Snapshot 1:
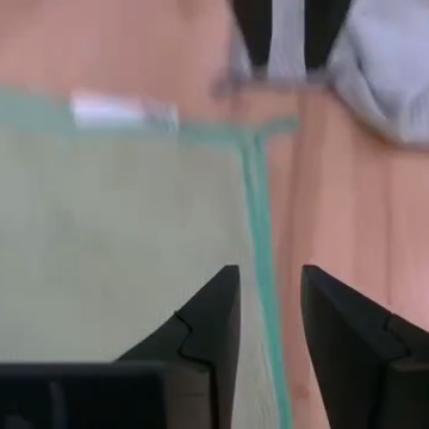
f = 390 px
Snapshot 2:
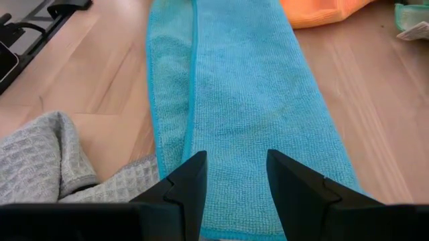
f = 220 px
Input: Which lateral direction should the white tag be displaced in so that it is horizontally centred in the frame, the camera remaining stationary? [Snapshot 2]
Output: Left.
